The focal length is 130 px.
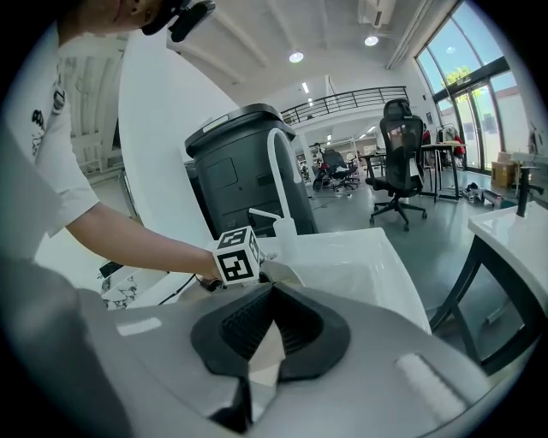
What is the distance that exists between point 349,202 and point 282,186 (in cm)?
222.6

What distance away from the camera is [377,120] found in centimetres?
348.5

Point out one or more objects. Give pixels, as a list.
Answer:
- pan handle (264, 346)

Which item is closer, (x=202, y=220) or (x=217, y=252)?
(x=217, y=252)

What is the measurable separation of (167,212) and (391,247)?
29.82 inches

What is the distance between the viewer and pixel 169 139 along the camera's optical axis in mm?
451

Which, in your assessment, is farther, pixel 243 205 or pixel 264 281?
pixel 243 205

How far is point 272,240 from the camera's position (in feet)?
1.51

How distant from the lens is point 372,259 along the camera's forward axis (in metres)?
0.24

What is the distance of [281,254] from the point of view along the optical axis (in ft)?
1.24

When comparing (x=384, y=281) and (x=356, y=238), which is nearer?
(x=384, y=281)

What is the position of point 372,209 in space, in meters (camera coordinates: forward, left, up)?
(1.563, -1.386, 0.148)

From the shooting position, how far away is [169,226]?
0.46m

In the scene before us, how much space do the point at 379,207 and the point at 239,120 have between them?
6.041 feet

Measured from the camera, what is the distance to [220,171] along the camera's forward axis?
562mm

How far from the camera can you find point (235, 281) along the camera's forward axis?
20.3 centimetres

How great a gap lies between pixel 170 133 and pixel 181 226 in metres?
0.46

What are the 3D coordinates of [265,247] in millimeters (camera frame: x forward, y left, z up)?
(444, 31, -98)
